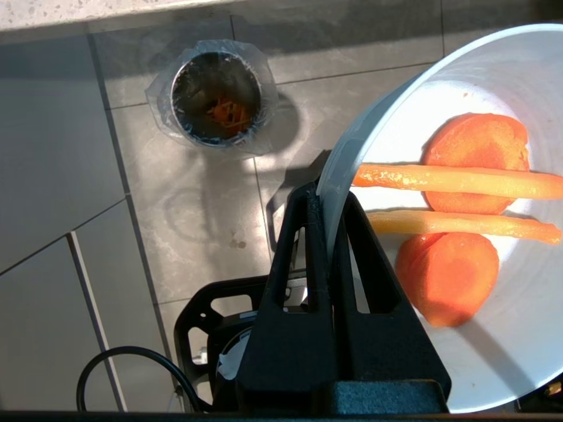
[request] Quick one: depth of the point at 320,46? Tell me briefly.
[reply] Approximately 1060 mm.
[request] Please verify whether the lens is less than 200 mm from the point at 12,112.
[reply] no
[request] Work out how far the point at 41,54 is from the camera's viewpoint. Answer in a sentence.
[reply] The camera is 693 mm from the point at 41,54.
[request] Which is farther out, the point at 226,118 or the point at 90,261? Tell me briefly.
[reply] Looks like the point at 226,118.
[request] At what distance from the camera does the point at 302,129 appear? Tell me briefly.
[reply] Roughly 1110 mm from the viewpoint.
